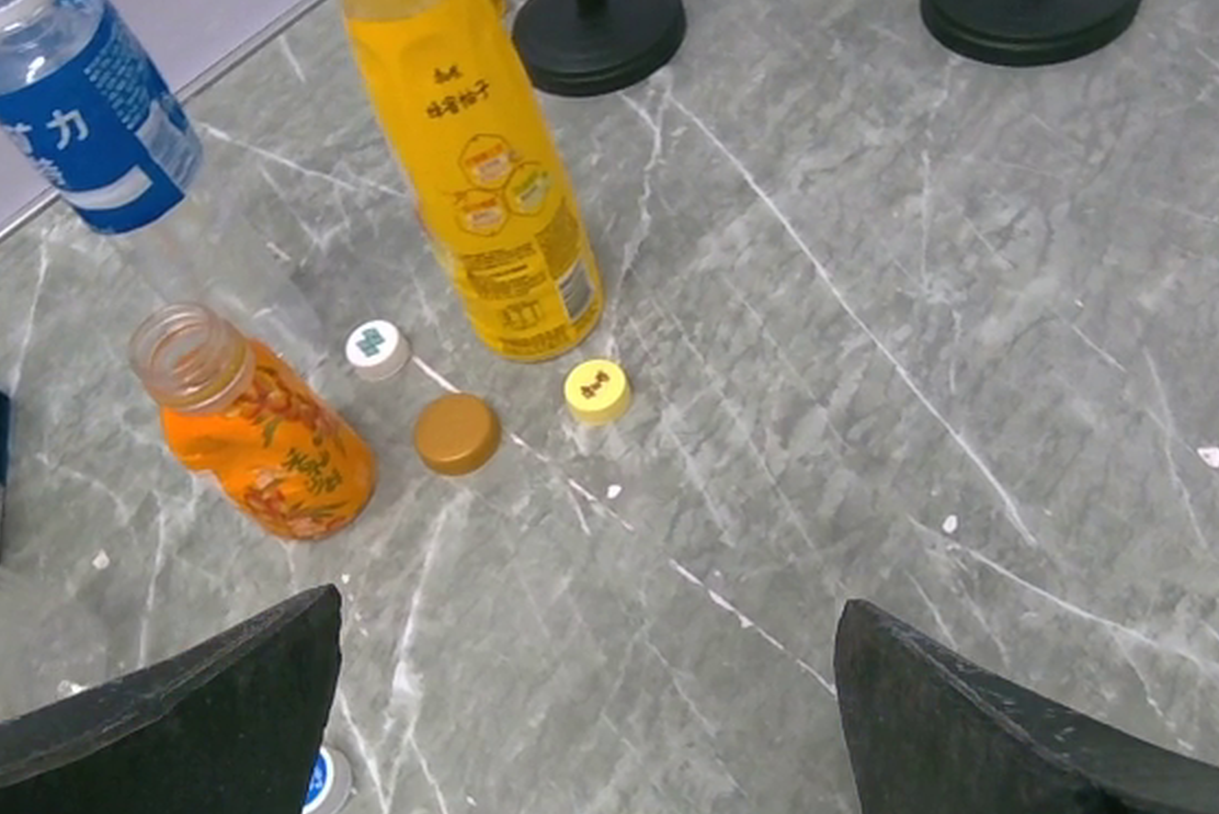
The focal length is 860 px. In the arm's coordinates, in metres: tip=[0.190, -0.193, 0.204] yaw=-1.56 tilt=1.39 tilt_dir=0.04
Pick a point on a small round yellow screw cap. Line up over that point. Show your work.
Small round yellow screw cap: at (597, 385)
Spot straight below the gripper: (697, 810)
Error right in the picture ~ -0.039 m
Error up in the picture ~ 0.187 m
Picture right, in the arm's axes = (cos(yaw), sin(yaw)) = (cos(-1.56), sin(-1.56)) = (0.011, -1.000)
Picture up, in the arm's axes = (-sin(yaw), cos(yaw)) = (1.000, 0.011)
Move = error right * picture right + error up * picture up = -0.039 * (0.011, -1.000) + 0.187 * (1.000, 0.011) = (0.187, 0.041) m
Goal = tip + move = (0.190, -0.193) + (0.187, 0.041) = (0.377, -0.152) m
Distance to move = sqrt(0.187**2 + 0.041**2) = 0.191 m
Lined up before the move (within 0.02 m)? 0.191 >= 0.02, so no
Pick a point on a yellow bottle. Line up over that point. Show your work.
Yellow bottle: at (433, 49)
Spot straight below the gripper: (697, 810)
Error right in the picture ~ -0.067 m
Error up in the picture ~ 0.220 m
Picture right, in the arm's axes = (cos(yaw), sin(yaw)) = (cos(-1.56), sin(-1.56)) = (0.011, -1.000)
Picture up, in the arm's axes = (-sin(yaw), cos(yaw)) = (1.000, 0.011)
Move = error right * picture right + error up * picture up = -0.067 * (0.011, -1.000) + 0.220 * (1.000, 0.011) = (0.219, 0.069) m
Goal = tip + move = (0.190, -0.193) + (0.219, 0.069) = (0.409, -0.124) m
Distance to move = sqrt(0.219**2 + 0.069**2) = 0.230 m
Lined up before the move (within 0.02 m)? 0.230 >= 0.02, so no
